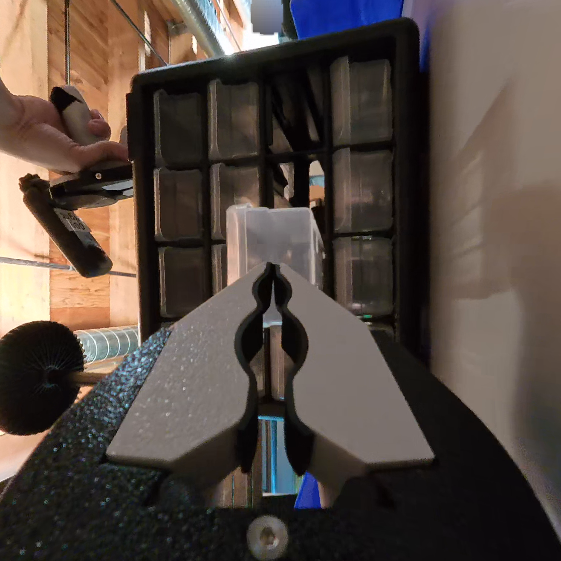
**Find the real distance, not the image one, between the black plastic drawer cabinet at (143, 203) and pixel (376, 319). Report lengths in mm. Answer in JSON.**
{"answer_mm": 196}

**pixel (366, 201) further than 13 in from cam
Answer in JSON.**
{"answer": false}

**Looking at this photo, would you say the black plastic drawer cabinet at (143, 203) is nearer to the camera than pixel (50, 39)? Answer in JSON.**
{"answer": true}

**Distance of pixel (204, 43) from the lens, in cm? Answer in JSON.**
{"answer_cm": 470.5}

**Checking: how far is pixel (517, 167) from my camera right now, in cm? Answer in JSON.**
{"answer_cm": 9.6}

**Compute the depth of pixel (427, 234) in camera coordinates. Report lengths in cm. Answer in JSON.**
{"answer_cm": 22.3}

